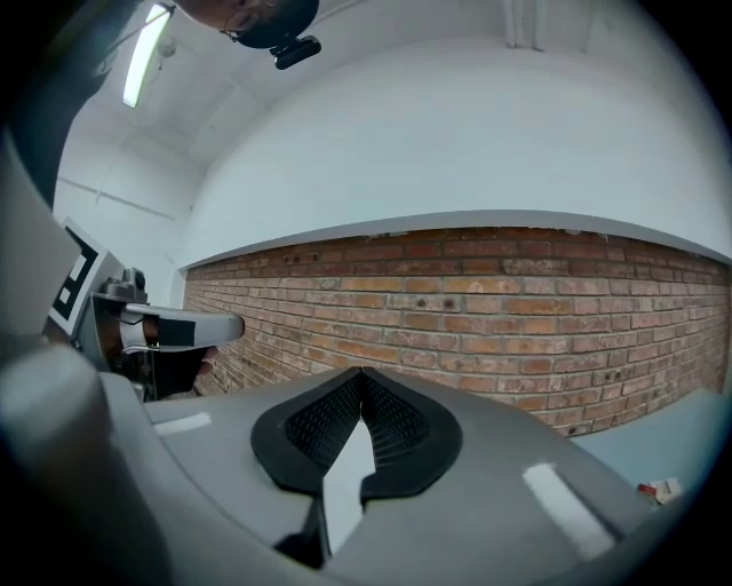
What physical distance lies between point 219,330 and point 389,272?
0.507m

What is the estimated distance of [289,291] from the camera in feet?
2.513

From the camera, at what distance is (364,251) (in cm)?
63.2

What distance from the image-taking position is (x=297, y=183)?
2.141 ft

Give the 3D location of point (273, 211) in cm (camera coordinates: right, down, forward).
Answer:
(-41.4, -34.5, 69.3)

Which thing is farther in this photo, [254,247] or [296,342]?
[254,247]

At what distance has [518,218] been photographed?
0.345m

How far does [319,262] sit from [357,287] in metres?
0.217

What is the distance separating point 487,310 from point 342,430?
1.679 ft

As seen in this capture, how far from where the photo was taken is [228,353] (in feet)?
3.156

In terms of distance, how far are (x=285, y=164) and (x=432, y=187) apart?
0.772m

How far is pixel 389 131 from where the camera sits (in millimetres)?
500

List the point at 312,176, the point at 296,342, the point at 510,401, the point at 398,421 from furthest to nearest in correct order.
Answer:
the point at 296,342 > the point at 312,176 > the point at 510,401 > the point at 398,421

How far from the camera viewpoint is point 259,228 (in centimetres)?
72.6

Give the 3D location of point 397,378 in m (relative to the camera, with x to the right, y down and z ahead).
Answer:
(0.019, 0.054, 0.094)

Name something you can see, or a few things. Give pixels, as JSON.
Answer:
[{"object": "packet", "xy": [662, 489]}]

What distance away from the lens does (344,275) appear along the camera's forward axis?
65.2 cm

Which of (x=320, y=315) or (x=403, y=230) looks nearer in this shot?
(x=403, y=230)
